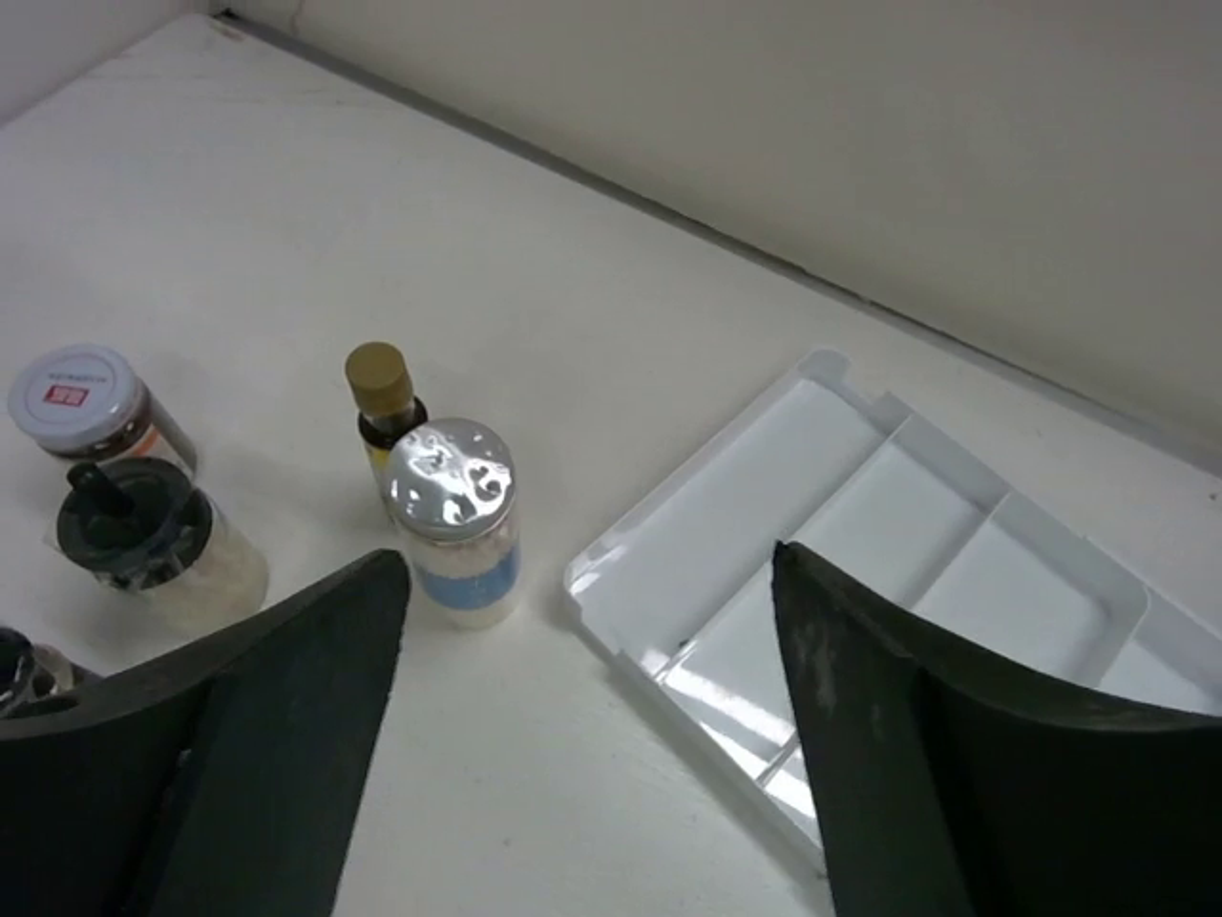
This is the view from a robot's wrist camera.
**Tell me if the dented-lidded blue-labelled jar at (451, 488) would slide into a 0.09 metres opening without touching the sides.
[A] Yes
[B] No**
A

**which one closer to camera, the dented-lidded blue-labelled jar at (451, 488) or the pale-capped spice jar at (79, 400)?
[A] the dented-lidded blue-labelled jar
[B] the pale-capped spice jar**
A

